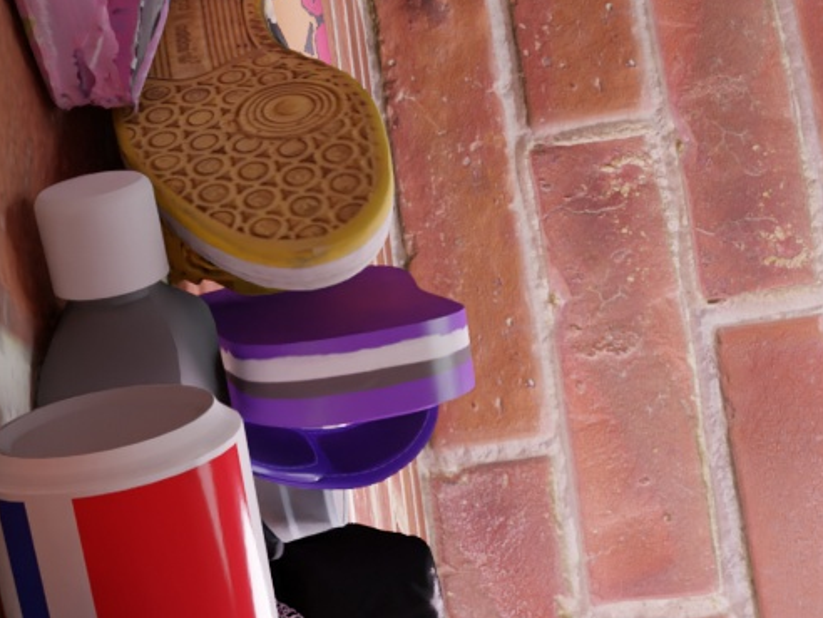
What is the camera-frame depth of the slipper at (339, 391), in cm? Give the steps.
Opposite edges: (226, 377), (474, 377)
Physical size across the line of sight ≈ 10.1 cm
Size in pixels = 474 - 226 = 248 px
Focal length ≈ 1530 px
Depth = focal length * physical size / size in pixels = 1530 * 10.1 / 248 = 62.3 cm
